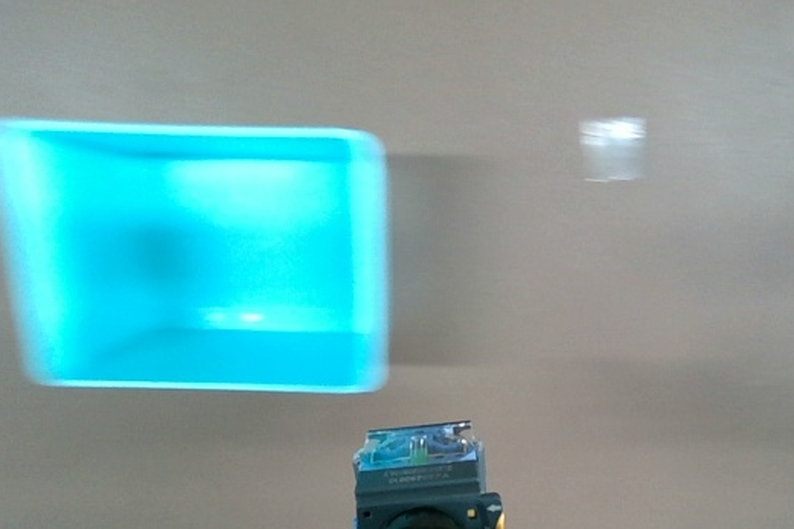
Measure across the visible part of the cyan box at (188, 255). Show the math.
True span ≈ 19.8 cm
Edges: (3, 251), (386, 261)
Apparent span = √((386 - 3)² + (261 - 251)²) = 383 px
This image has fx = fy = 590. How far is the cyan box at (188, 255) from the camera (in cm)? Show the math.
Depth = focal length · true span / apparent span = 590 · 19.8 / 383 = 30.5 cm
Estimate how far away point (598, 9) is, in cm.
27.6
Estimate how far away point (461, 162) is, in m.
0.29
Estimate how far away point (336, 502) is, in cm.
34.3
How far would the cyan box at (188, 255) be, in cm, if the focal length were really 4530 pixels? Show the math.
Depth = focal length · true span / apparent span = 4530 · 19.8 / 383 = 234.2 cm
